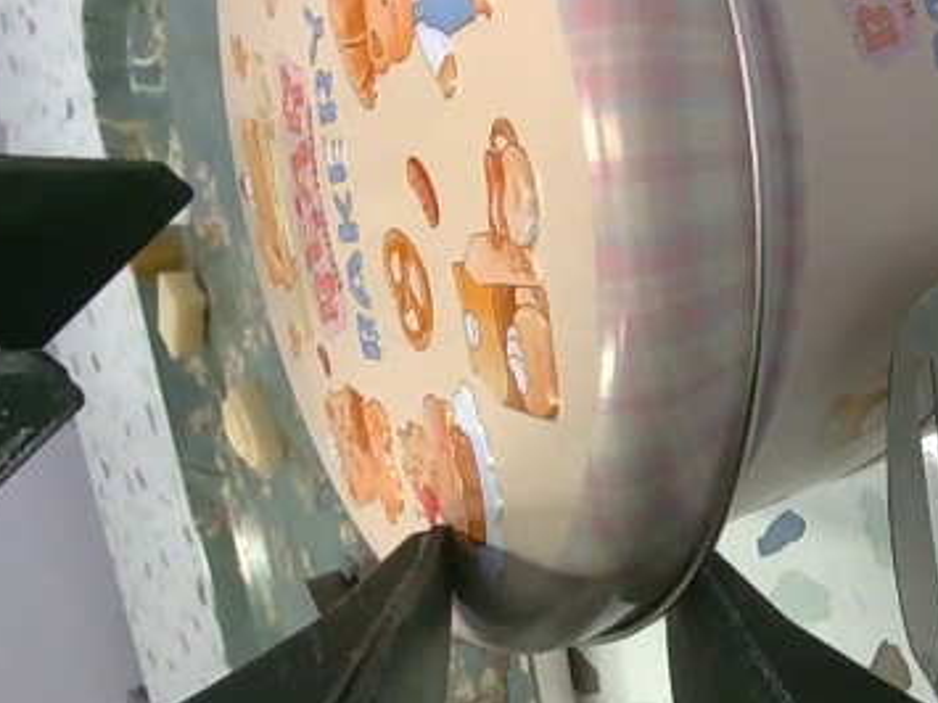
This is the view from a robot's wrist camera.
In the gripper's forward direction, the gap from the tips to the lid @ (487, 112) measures 1.4 centimetres.
